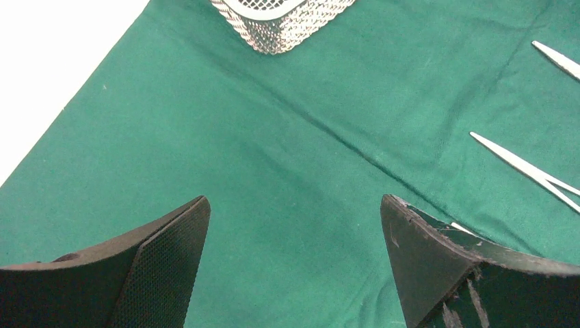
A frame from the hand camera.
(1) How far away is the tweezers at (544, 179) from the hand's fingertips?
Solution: 212mm
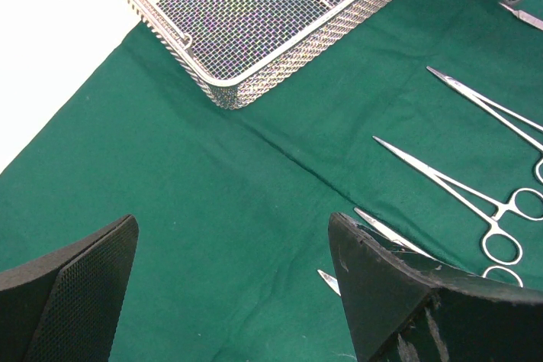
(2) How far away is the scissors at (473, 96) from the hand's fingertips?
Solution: 310mm
